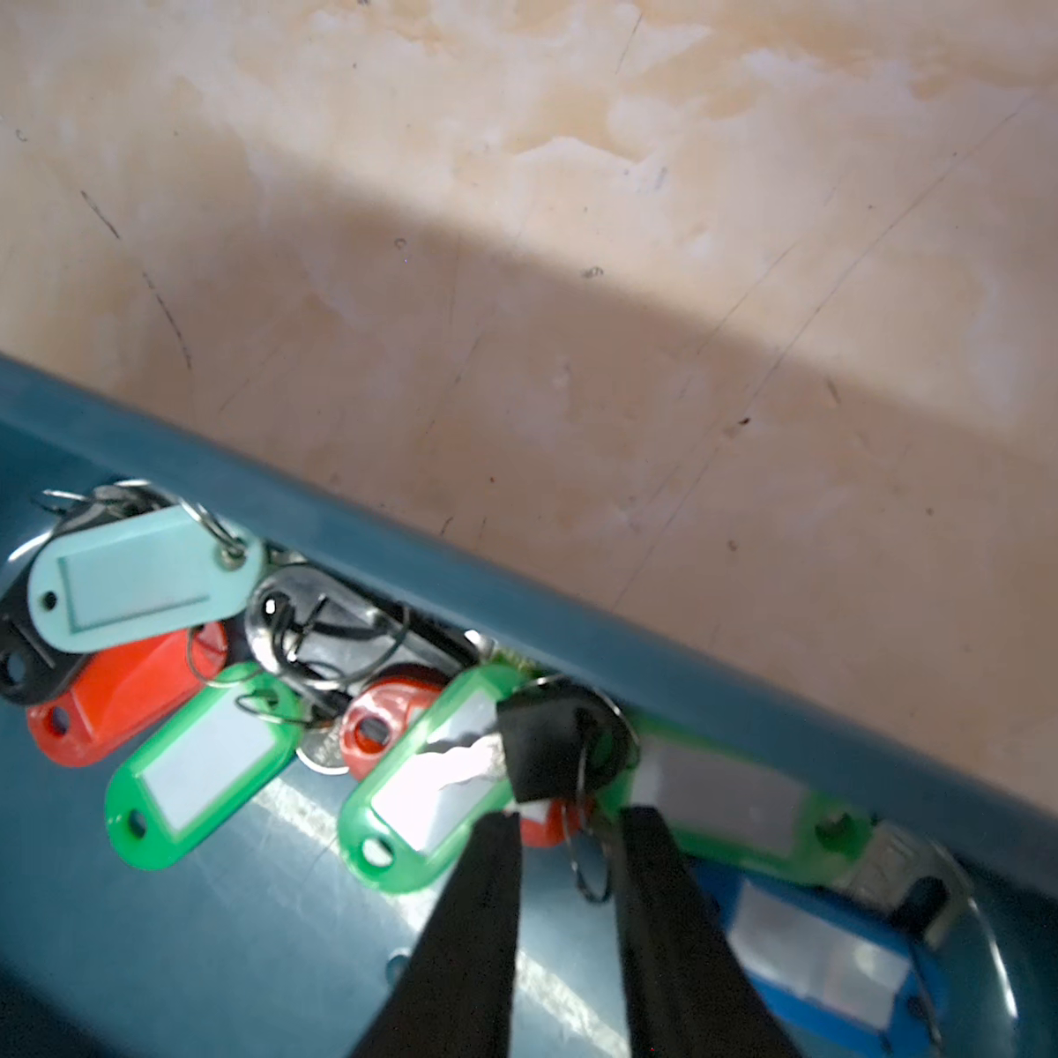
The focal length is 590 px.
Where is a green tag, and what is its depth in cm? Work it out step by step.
Location: (217, 751)
Opposite edges: (114, 845), (288, 688)
Size in the image = sqrt((288 - 114)^2 + (845 - 688)^2) = 234 px
True size ≈ 4.9 cm
Distance = focal length * true size / size in the image = 590 * 4.9 / 234 = 12.4 cm
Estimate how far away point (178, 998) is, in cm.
12.3
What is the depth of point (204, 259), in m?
0.130
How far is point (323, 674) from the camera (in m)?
0.115
